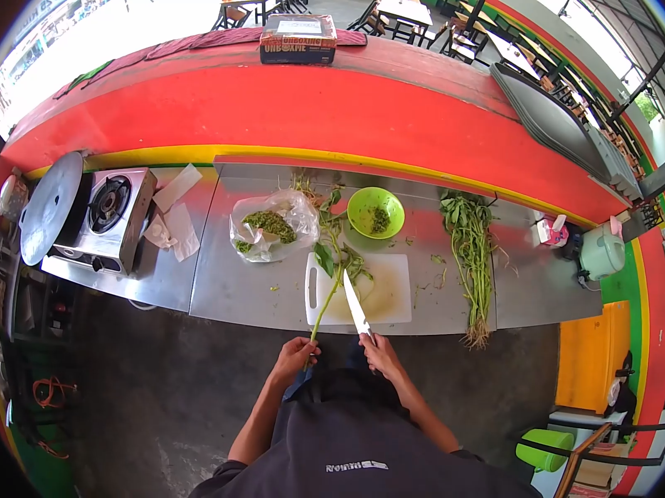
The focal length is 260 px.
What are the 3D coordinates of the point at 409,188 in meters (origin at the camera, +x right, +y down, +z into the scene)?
(0.280, -0.222, 0.881)

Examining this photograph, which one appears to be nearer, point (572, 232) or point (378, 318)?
point (378, 318)

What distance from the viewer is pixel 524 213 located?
0.94 m

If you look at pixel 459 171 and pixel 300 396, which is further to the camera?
pixel 459 171

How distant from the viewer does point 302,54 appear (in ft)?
1.44

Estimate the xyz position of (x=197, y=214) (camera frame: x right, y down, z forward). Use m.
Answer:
(-0.452, -0.114, 0.762)

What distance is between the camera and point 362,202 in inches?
31.73

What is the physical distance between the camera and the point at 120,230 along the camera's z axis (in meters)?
0.60

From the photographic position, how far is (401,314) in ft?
2.35

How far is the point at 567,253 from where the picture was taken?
852 millimetres

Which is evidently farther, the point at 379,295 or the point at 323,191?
the point at 323,191

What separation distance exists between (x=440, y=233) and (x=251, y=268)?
2.070ft

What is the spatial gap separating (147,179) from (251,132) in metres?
0.42

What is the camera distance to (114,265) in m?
0.60

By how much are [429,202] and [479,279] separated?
1.087ft

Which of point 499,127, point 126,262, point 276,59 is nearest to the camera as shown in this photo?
point 276,59

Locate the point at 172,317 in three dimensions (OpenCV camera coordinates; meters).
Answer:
(-1.008, 0.430, 1.333)

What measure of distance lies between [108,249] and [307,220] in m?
0.67

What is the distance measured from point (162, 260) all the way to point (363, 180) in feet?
2.45

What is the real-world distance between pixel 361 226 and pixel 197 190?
58.5 centimetres

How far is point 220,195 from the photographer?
0.80m

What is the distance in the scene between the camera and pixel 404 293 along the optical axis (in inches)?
28.86

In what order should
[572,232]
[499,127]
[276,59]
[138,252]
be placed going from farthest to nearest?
[572,232] → [138,252] → [499,127] → [276,59]
